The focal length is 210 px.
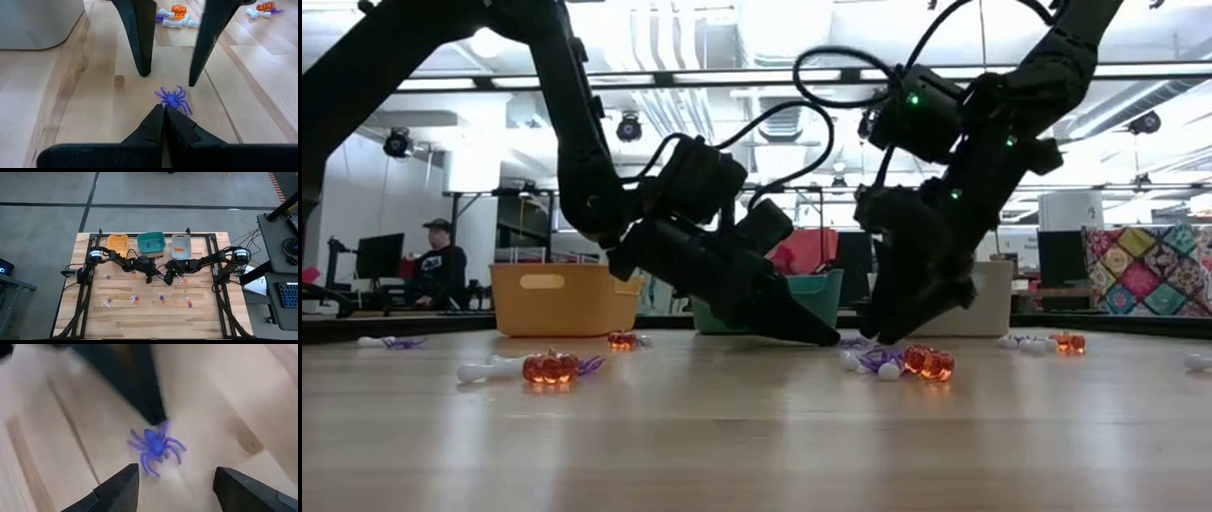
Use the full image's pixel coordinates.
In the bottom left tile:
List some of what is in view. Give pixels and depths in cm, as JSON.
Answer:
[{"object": "small purple spider", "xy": [154, 446], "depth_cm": 11.9}]

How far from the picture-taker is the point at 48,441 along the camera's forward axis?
14.3 cm

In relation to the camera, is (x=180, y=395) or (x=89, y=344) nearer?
(x=89, y=344)

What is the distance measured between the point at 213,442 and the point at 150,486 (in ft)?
0.136

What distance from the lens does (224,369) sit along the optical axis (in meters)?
0.118

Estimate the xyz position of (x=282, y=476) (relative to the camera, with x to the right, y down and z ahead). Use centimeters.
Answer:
(6.4, 2.3, 9.7)

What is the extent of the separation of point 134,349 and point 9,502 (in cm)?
12.6

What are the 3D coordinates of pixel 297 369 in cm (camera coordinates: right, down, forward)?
(7.7, -3.0, 10.6)

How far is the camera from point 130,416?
0.422 feet

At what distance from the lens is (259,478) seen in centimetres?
9.9

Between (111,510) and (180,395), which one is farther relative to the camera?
(180,395)

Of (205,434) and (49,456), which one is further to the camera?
(49,456)

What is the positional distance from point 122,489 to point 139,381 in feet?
0.180

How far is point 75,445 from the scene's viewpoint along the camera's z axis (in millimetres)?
135

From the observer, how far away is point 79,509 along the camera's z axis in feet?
0.200

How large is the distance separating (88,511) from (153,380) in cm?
6.8

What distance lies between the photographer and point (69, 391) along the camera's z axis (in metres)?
0.147

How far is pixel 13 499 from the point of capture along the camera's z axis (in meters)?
0.140
